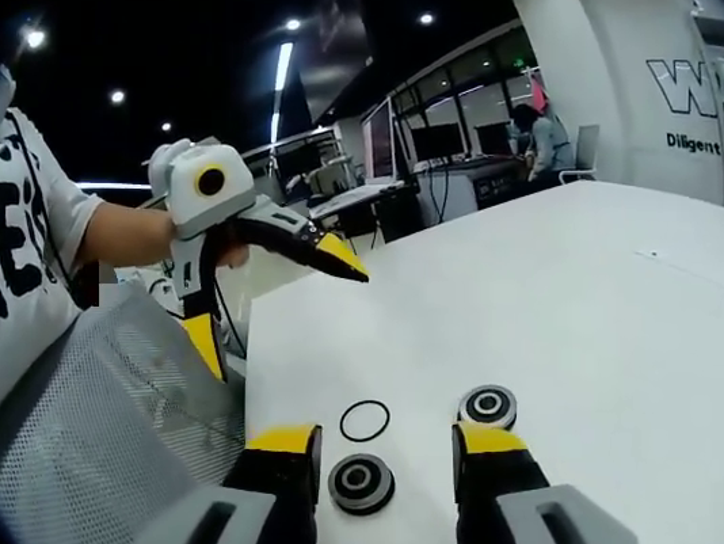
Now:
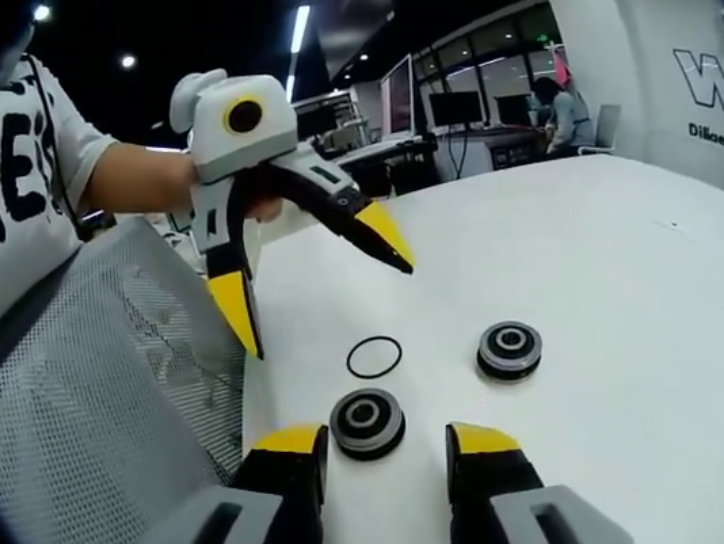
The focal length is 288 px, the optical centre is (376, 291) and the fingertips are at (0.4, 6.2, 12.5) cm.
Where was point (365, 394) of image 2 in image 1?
[357, 459]
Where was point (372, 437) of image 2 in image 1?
[365, 497]
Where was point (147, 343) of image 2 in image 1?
[145, 395]
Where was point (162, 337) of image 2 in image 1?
[157, 387]
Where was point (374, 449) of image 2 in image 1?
[367, 507]
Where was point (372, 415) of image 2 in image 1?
[364, 479]
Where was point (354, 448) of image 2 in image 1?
[349, 506]
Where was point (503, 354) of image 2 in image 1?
[481, 418]
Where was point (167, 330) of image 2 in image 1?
[160, 376]
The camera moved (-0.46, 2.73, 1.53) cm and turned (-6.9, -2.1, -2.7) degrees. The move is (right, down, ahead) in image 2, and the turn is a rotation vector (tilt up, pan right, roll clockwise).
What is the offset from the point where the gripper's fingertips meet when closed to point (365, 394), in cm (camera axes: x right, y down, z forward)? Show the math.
In image 1: (357, 459)
Lens distortion: too large to triangulate
Estimated depth ≈ 16.4 cm
Right of the camera ≈ -0.7 cm
Down from the camera ≈ 6.1 cm
From the fingertips = (right, down, depth) - fingertips = (-0.7, 6.1, 16.4) - (0.4, 6.2, 12.5) = (-1.1, -0.1, 3.9) cm
Between the fingers? no
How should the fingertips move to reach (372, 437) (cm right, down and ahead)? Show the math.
In image 1: (365, 497)
Lens distortion: too large to triangulate
Estimated depth ≈ 13.8 cm
Right of the camera ≈ -0.2 cm
Down from the camera ≈ 7.7 cm
From the fingertips = (right, down, depth) - fingertips = (-0.2, 7.7, 13.8) - (0.4, 6.2, 12.5) = (-0.6, 1.5, 1.3) cm
Between the fingers? maybe
